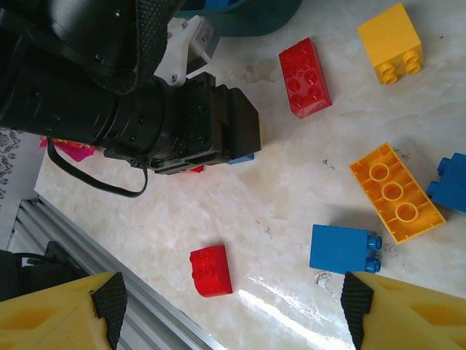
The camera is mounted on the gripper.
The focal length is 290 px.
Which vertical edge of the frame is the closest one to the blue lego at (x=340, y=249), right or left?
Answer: right
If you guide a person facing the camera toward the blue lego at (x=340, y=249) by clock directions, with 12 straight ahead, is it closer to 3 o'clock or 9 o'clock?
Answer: 9 o'clock
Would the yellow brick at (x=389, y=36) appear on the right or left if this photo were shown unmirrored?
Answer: right
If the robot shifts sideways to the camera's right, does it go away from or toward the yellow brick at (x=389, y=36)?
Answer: toward
